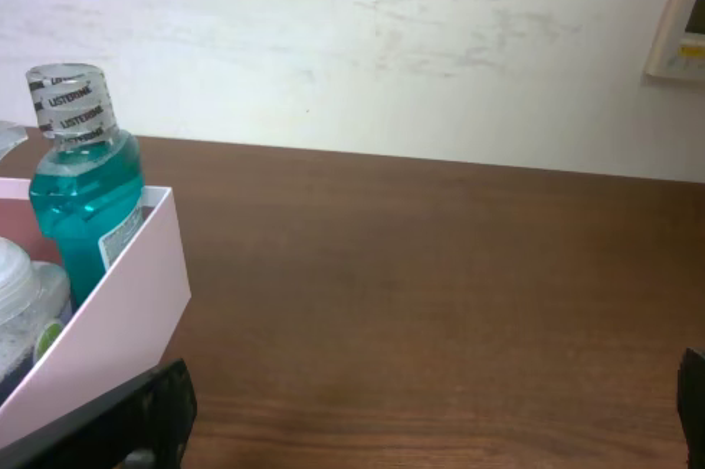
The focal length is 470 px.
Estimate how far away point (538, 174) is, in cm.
62.9
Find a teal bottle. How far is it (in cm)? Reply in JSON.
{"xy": [87, 183], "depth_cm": 23.2}
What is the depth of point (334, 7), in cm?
53.1
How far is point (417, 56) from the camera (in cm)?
56.0
